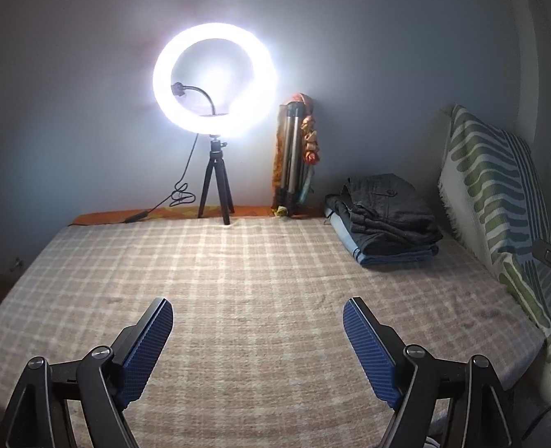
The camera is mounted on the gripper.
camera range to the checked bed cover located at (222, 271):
455 mm
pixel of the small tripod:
(215, 162)
